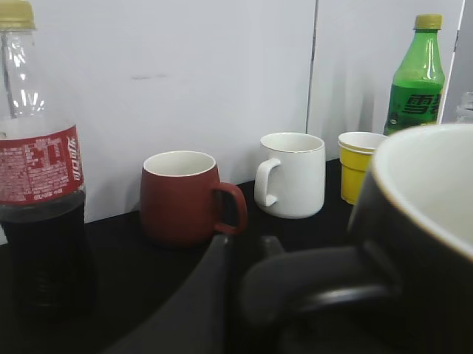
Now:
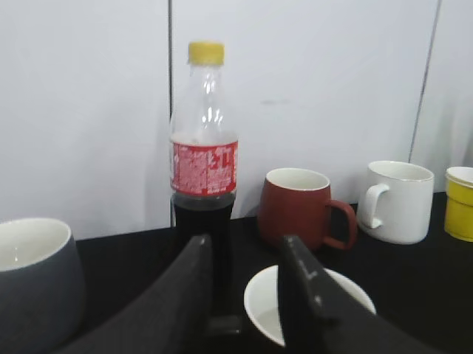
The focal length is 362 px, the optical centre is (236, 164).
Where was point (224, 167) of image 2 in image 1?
[53, 163]
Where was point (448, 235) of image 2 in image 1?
[344, 202]
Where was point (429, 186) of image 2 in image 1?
[320, 155]
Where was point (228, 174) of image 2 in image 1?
[62, 172]
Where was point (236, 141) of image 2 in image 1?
[69, 129]
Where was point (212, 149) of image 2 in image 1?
[29, 142]
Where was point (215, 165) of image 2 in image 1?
[38, 163]
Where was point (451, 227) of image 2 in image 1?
[346, 194]
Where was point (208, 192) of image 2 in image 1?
[35, 197]
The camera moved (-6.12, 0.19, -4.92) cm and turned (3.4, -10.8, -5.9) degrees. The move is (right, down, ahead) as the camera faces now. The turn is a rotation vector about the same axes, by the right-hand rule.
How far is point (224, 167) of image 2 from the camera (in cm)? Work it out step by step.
In image 1: (53, 163)
Lens distortion: small
Corrected for the turn = (53, 163) rotated by (-3.4, 10.8, 5.9) degrees = (132, 170)
Parallax in x = 132 - 224 = -92 px
Pixels from centre = 132 - 236 = -104 px
Depth = (focal length * move right - pixels from centre * move ahead) / parallax = (362 * (-6.12) - (-104) * (-4.92)) / (-92) = (-2215.44 - 511.68) / (-92) = -2727.12 / (-92) = 29.6 cm
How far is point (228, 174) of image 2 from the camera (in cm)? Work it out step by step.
In image 1: (62, 172)
Lens distortion: small
Corrected for the turn = (62, 172) rotated by (-3.4, 10.8, 5.9) degrees = (139, 179)
Parallax in x = 139 - 228 = -89 px
Pixels from centre = 139 - 236 = -97 px
Depth = (focal length * move right - pixels from centre * move ahead) / parallax = (362 * (-6.12) - (-97) * (-4.92)) / (-89) = (-2215.44 - 477.24) / (-89) = -2692.68 / (-89) = 30.3 cm
